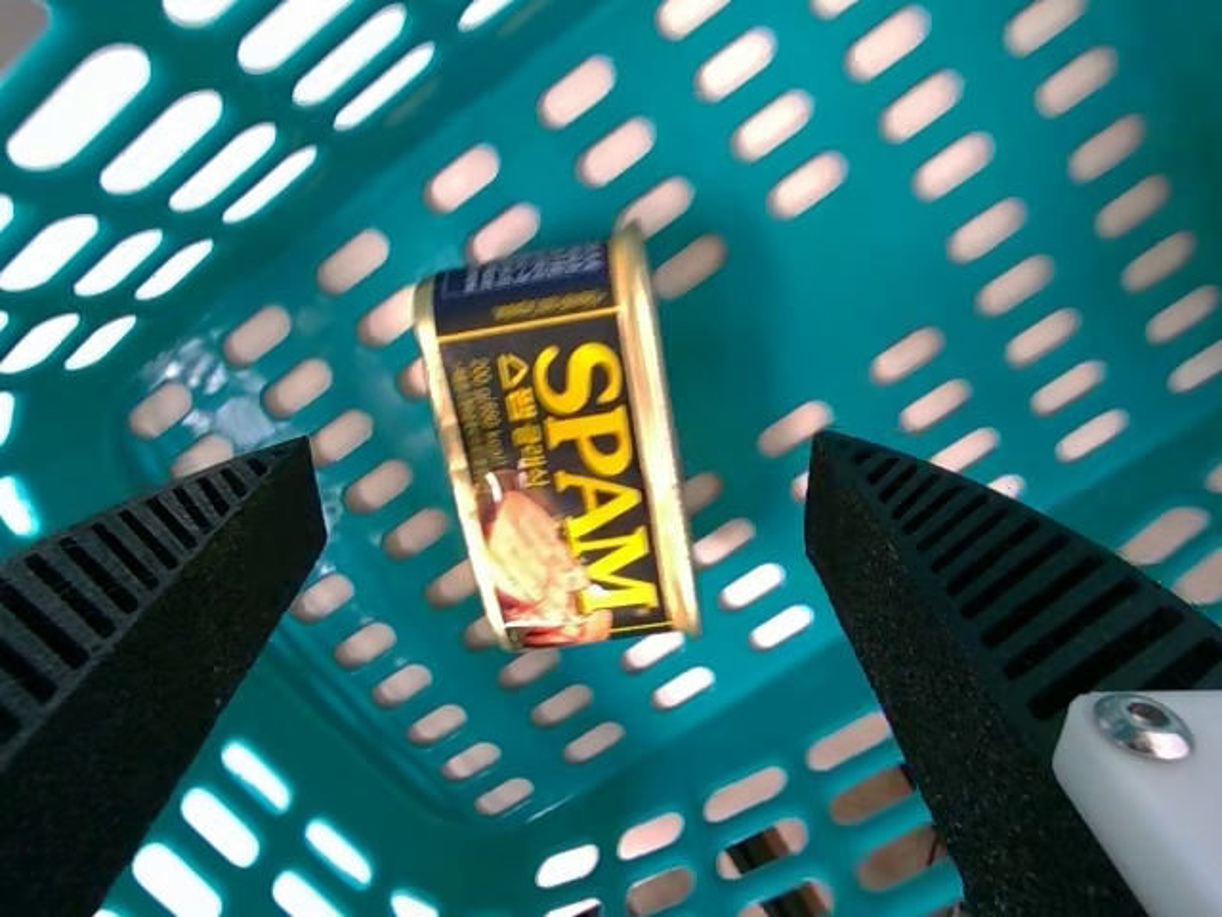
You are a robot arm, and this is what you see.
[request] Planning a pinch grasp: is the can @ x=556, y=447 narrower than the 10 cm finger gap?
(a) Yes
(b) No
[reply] (a)
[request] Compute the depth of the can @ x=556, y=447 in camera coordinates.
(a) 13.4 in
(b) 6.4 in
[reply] (b)
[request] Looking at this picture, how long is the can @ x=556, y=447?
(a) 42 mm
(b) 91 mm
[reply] (b)
